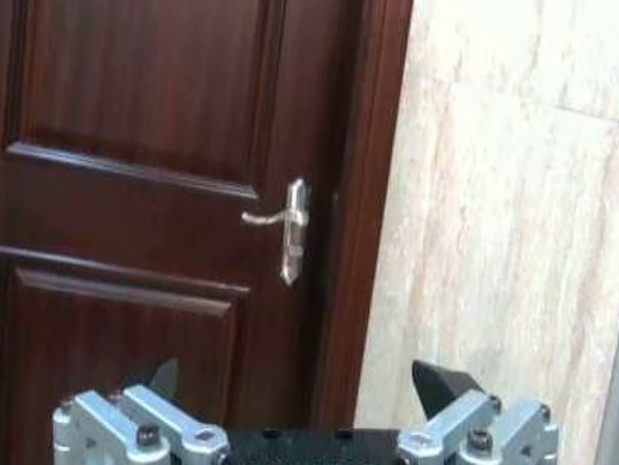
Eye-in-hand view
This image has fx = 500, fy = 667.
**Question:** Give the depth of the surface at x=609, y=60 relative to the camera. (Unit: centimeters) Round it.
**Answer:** 88 centimeters or so.

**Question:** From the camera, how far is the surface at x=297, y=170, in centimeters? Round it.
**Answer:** Close to 89 centimeters.

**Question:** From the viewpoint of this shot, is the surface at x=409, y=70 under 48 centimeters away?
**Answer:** Nope.

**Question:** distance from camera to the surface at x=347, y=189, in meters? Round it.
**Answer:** Maybe 0.81 meters.

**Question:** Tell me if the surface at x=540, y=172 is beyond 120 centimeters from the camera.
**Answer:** Nope.

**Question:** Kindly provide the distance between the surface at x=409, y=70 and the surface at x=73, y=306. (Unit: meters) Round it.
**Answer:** They're about 0.65 meters apart.

